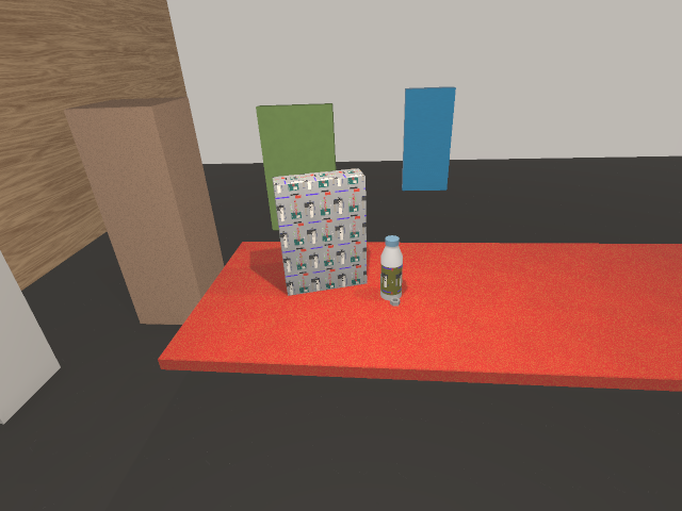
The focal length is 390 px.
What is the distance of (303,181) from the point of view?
0.801m

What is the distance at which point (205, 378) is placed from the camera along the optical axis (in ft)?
6.266

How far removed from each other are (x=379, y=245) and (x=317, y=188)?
373 millimetres

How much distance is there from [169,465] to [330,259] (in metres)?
1.205

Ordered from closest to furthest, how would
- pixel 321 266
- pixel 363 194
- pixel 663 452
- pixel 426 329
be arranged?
pixel 426 329, pixel 363 194, pixel 321 266, pixel 663 452

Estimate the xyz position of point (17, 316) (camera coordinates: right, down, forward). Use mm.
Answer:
(-1480, 280, 1775)

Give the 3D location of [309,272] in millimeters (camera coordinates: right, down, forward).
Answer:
(-73, 38, 899)

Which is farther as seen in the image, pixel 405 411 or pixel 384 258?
pixel 405 411

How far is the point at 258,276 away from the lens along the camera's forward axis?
3.289 ft

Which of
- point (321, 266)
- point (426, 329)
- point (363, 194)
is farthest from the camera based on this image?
point (321, 266)

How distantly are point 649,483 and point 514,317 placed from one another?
1.147 m

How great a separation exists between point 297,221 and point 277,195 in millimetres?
74

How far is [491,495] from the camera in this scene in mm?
1361

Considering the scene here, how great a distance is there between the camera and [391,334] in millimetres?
778

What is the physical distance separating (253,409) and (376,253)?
107.0cm

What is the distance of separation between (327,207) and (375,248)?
31.6 centimetres

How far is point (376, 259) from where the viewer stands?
3.464ft

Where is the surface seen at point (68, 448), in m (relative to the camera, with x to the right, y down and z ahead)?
(-1.121, 0.797, 1.597)

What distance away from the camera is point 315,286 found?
921mm

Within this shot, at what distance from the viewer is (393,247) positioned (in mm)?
830

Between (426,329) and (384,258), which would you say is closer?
(426,329)

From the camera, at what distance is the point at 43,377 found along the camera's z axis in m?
1.912

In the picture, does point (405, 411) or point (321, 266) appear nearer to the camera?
point (321, 266)
